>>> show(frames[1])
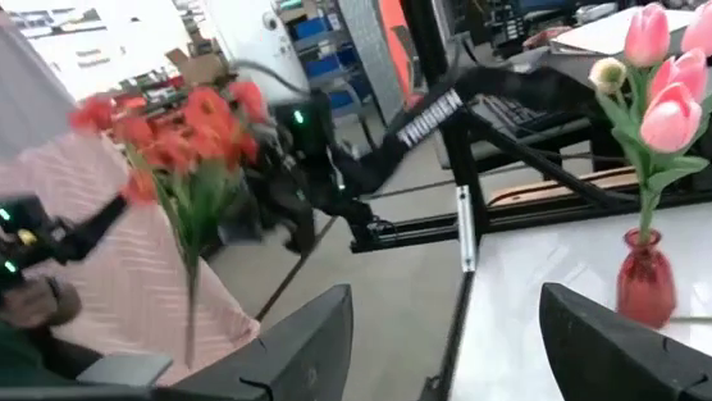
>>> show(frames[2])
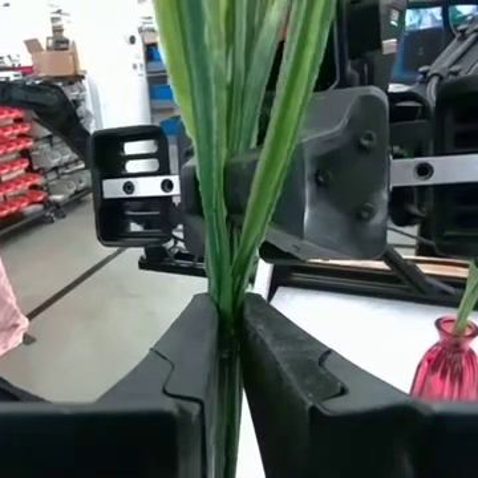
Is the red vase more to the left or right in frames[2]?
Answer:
right
